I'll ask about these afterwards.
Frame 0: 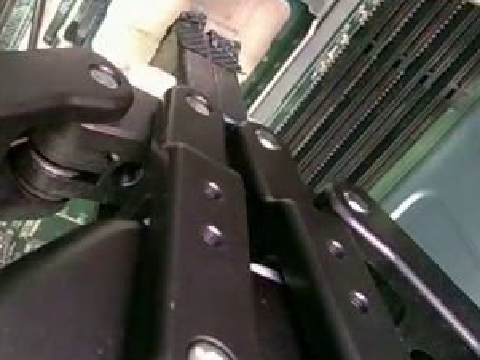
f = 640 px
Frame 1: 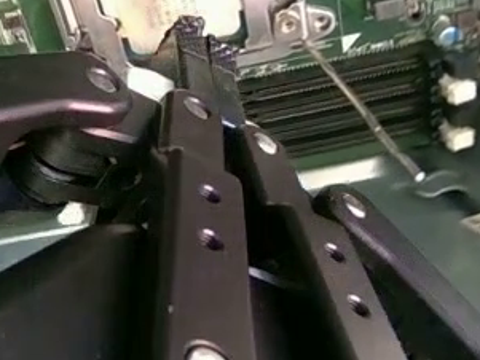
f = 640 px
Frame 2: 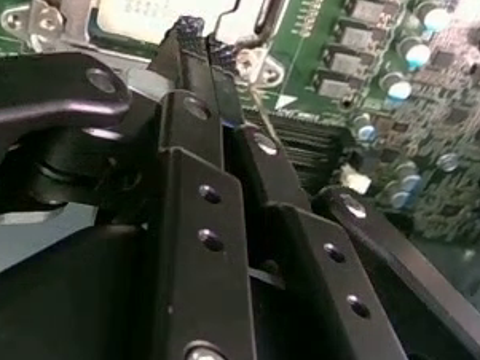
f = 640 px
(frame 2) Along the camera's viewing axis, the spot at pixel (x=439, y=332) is 10.5 cm out.
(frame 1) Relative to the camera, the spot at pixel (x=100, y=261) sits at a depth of 7.9 cm.
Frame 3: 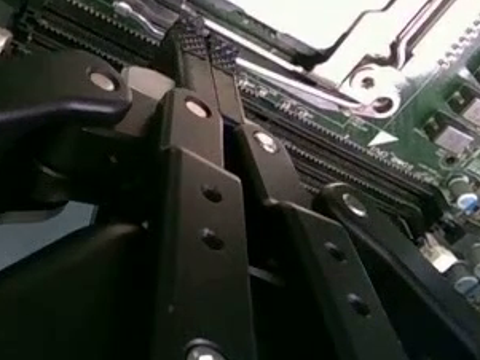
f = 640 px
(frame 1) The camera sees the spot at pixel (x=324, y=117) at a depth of 24.4 cm.
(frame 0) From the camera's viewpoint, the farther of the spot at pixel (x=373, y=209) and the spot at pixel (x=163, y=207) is the spot at pixel (x=373, y=209).
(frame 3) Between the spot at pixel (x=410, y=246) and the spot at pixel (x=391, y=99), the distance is 7.6 cm.
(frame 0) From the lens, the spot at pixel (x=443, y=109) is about 19.8 cm away.
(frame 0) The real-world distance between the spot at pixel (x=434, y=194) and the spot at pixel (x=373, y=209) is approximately 8.3 cm.
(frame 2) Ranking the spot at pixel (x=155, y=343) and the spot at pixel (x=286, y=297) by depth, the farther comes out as the spot at pixel (x=286, y=297).
